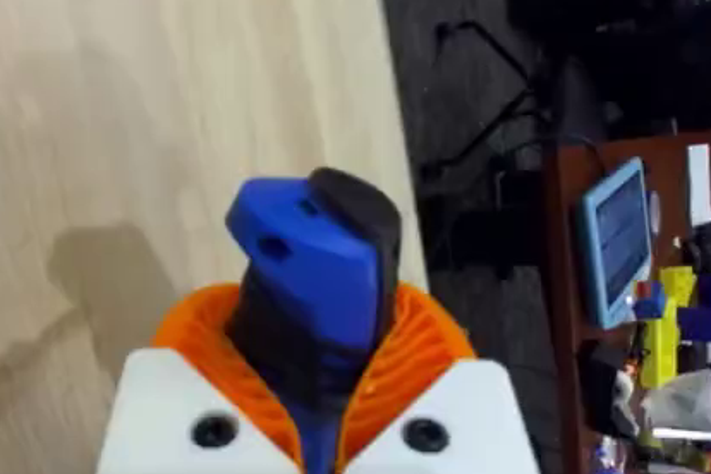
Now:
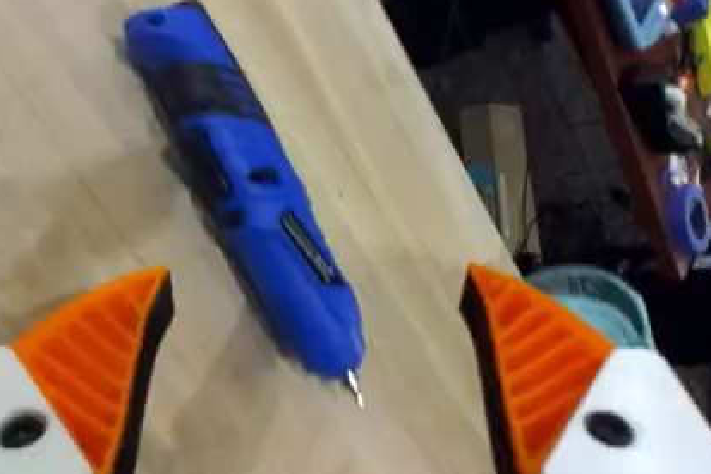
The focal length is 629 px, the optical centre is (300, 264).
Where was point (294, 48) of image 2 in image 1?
[200, 92]
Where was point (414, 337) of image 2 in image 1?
hidden
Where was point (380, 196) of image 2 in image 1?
hidden
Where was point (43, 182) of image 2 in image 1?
out of view
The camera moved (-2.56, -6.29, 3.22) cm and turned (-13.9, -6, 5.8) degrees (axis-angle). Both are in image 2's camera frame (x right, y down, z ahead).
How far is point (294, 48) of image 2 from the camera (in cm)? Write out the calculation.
Same point in image 1: (200, 92)
Lens distortion: small
Corrected for the turn = (200, 92) rotated by (13.9, 6, -5.8) degrees = (234, -74)
Shift in y = -74 - 48 = -122 px
Pixels from centre = -74 - 264 = -338 px
Depth = (focal length * move down - pixels from centre * move ahead) / shift = (629 * (-6.29) - (-338) * 3.22) / (-122) = (-3956.41 - (-1088.36)) / (-122) = -2868.05 / (-122) = 23.5 cm
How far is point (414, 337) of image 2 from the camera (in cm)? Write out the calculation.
Same point in image 1: hidden, so can't triangulate
Estimated depth ≈ 30.2 cm
